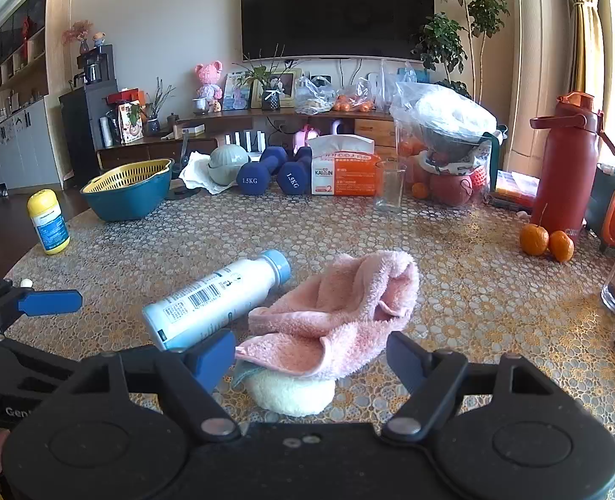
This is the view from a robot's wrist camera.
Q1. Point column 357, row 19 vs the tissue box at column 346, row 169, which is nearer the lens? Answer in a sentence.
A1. In the depth comparison of point column 357, row 19 and the tissue box at column 346, row 169, the closer one is the tissue box at column 346, row 169.

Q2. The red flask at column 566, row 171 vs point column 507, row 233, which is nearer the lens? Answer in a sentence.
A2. In the depth comparison of the red flask at column 566, row 171 and point column 507, row 233, the closer one is the red flask at column 566, row 171.

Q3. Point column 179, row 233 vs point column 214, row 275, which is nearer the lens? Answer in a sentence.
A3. In the depth comparison of point column 179, row 233 and point column 214, row 275, the closer one is point column 214, row 275.

